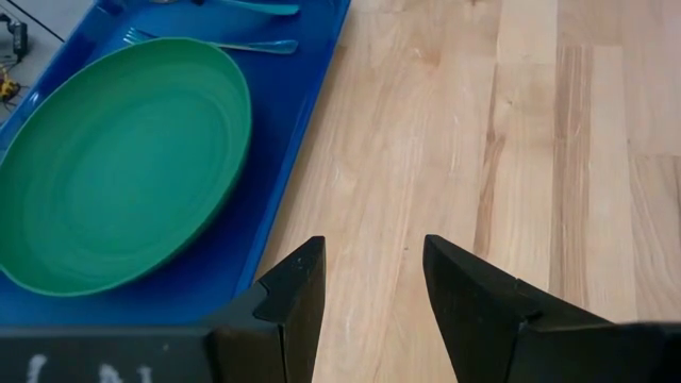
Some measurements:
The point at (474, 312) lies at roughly 7.3 cm from the camera.
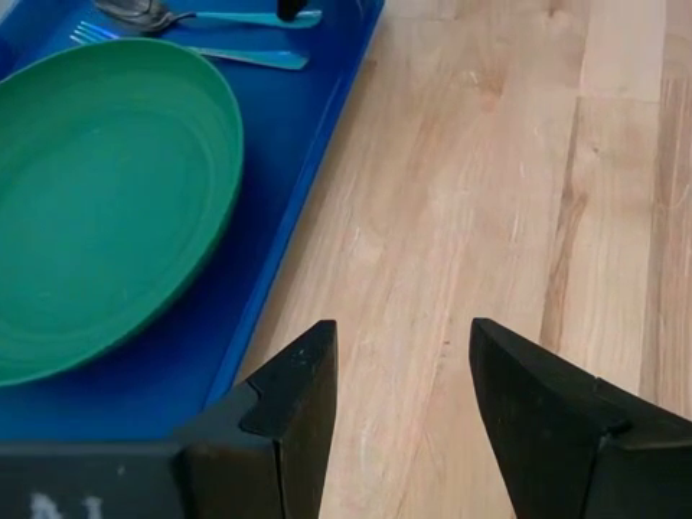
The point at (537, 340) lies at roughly 23.5 cm from the camera.
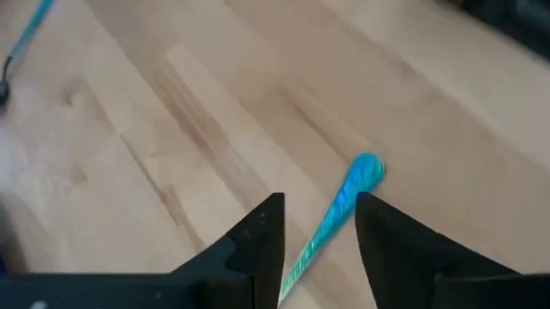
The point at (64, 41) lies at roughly 34.7 cm from the camera.
